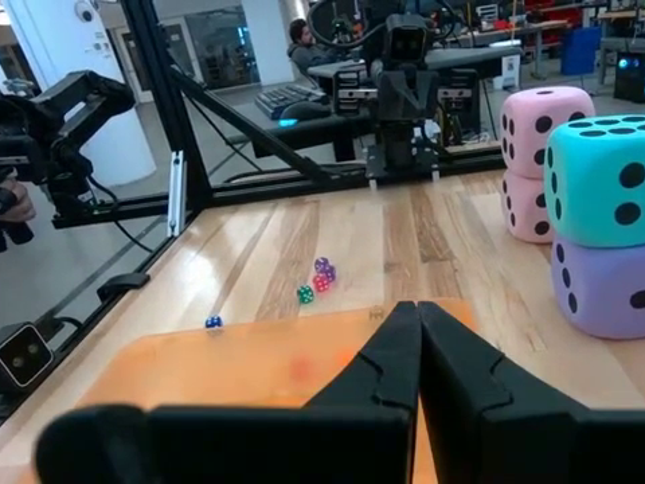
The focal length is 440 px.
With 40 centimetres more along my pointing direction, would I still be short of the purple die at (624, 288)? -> No
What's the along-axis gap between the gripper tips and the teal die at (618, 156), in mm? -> Roughly 192 millimetres
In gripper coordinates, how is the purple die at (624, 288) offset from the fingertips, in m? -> Right: 0.173 metres, down: 0.088 metres, forward: 0.195 metres
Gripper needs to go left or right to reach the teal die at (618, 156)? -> Right
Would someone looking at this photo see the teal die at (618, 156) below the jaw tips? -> No
